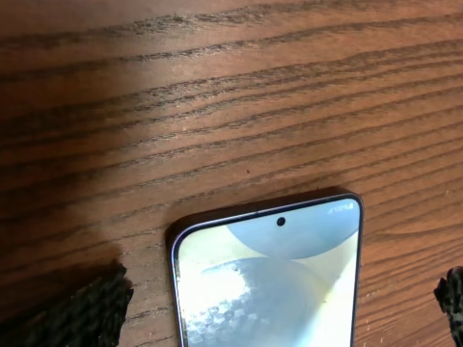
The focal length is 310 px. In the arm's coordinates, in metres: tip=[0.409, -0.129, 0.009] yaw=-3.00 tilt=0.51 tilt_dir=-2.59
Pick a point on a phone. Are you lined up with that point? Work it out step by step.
Phone: pixel (263, 255)
Where the gripper would land: (248, 258)
Offset right in the image ≈ 0.006 m
Offset up in the image ≈ -0.001 m
Image right, in the arm's axes = (cos(yaw), sin(yaw)) = (cos(-3.00), sin(-3.00)) = (-0.990, -0.141)
Image up, in the arm's axes = (-sin(yaw), cos(yaw)) = (0.141, -0.990)
Move = offset right × image right + offset up × image up = 0.006 × (-0.990, -0.141) + (-0.001) × (0.141, -0.990) = (-0.006, 0.000) m
Goal = tip + move = (0.409, -0.129) + (-0.006, 0.000) = (0.403, -0.129) m
Distance to move = √((-0.006)² + 0.000²) = 0.006 m
Lined up (within 0.02 m)? 0.006 < 0.02, so yes
